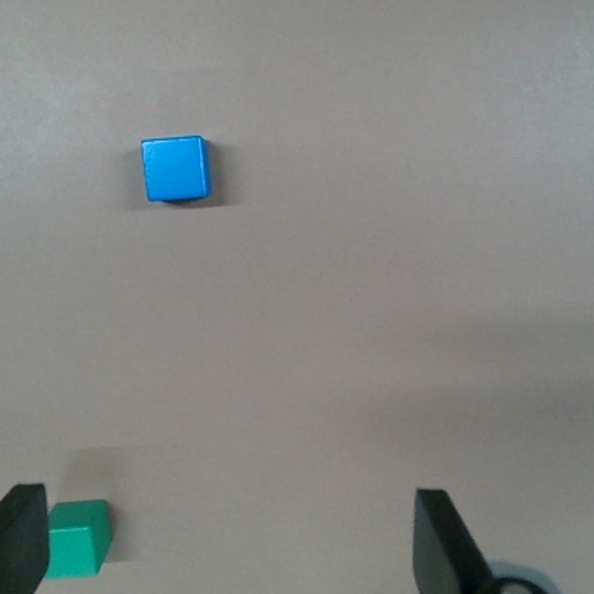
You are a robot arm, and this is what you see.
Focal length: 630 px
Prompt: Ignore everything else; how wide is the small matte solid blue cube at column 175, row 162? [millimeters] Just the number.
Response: 54

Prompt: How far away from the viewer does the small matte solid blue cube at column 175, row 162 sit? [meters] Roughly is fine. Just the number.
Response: 0.51

